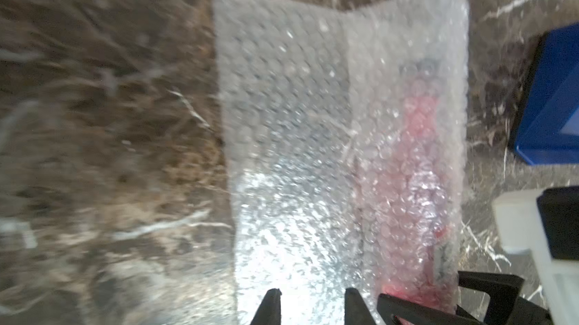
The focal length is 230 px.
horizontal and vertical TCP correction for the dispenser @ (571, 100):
Right by 281 mm, up by 39 mm.
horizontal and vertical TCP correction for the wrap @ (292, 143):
Left by 14 mm, up by 31 mm.
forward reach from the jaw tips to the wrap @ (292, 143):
91 mm.
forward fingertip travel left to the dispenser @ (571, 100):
193 mm.
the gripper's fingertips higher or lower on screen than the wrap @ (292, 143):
Lower.
